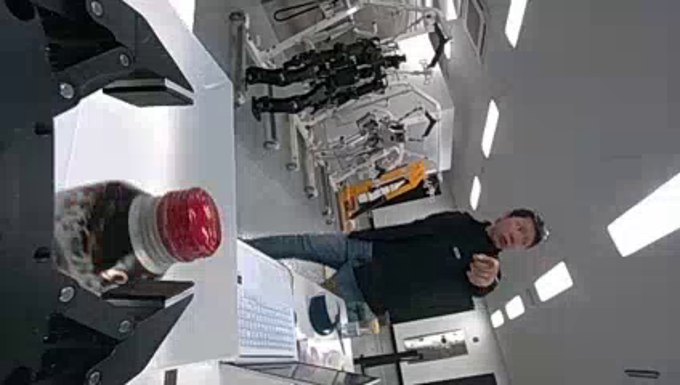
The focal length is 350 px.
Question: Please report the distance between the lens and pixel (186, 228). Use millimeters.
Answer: Depth: 150 mm.

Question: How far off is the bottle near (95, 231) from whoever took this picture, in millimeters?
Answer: 147 mm, roughly.

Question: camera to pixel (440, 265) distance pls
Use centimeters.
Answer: It's about 163.5 cm away.

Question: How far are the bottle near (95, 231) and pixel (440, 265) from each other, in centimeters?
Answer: ~162.2 cm

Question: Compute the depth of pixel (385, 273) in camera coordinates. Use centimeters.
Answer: It's roughly 167.5 cm from the lens.

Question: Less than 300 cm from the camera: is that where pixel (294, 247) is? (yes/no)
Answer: Yes.

